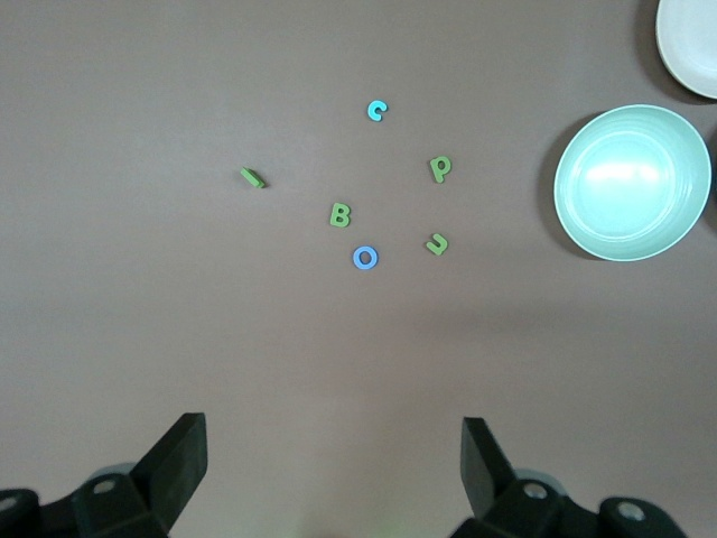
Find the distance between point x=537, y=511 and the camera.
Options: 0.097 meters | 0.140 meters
0.097 meters
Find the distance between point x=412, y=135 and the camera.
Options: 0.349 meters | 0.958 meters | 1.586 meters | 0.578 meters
0.578 meters
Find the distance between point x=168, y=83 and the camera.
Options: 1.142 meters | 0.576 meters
0.576 meters
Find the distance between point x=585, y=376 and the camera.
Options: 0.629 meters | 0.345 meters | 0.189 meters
0.629 meters
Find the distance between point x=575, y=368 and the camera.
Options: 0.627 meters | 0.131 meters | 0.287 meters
0.627 meters
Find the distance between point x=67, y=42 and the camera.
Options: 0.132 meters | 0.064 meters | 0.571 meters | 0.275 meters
0.571 meters
